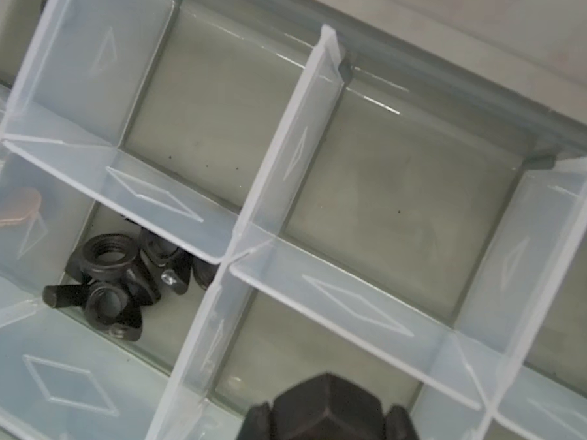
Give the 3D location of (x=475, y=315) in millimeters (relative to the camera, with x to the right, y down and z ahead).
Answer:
(59, 28, 138)

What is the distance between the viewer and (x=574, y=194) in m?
0.103

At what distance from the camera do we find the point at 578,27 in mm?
144

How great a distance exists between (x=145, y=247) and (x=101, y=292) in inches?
0.98

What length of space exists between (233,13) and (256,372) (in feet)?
0.412

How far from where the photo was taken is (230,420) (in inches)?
6.56

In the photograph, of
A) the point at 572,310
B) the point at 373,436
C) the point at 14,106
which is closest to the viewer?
the point at 373,436

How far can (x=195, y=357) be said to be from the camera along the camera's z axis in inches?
4.80

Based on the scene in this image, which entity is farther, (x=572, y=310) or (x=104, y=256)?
(x=104, y=256)

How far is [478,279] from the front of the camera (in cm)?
15.0

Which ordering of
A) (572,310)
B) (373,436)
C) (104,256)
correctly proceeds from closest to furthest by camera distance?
(373,436), (572,310), (104,256)

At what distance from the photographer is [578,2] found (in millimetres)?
143

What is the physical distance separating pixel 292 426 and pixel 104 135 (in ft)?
0.416

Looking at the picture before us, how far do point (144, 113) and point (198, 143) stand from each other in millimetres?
25

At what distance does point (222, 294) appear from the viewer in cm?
12.2

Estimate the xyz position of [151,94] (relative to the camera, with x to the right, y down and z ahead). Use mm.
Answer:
(-55, -47, 176)

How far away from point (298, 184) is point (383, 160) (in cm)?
3.2

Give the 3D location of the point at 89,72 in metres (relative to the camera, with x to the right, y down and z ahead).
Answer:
(-0.065, -0.045, 0.146)

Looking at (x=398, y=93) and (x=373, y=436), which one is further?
(x=398, y=93)

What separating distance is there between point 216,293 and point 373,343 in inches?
1.62

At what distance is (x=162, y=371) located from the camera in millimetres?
176

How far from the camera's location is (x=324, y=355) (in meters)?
0.167

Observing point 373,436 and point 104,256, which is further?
point 104,256
